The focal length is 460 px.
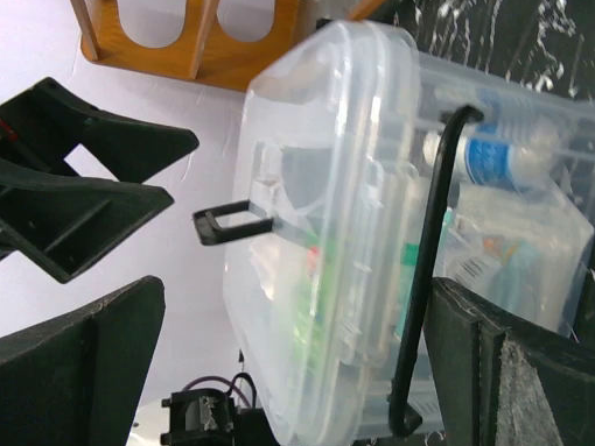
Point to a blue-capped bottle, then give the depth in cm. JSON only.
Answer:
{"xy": [491, 161], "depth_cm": 16.1}

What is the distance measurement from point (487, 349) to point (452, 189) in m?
0.08

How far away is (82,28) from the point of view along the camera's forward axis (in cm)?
55.7

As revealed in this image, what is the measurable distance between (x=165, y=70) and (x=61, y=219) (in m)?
0.47

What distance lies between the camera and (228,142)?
0.79 metres

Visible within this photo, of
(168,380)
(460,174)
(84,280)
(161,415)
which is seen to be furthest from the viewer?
(168,380)

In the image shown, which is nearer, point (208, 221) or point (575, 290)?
point (575, 290)

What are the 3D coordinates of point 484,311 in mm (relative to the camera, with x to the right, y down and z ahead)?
(44, 21, 105)

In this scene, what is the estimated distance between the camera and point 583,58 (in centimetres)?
21.8

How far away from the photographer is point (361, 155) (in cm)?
15.0

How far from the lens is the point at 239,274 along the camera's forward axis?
306mm

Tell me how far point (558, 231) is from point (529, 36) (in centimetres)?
13.6

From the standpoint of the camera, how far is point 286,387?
19.0 cm

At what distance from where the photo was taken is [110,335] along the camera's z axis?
0.356 ft

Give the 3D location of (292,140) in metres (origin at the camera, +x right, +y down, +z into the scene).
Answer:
(-0.002, -0.038, 0.211)

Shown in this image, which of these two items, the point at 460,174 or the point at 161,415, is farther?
the point at 161,415

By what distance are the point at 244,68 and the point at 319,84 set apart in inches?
22.74

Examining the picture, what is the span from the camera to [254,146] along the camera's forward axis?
0.28 m
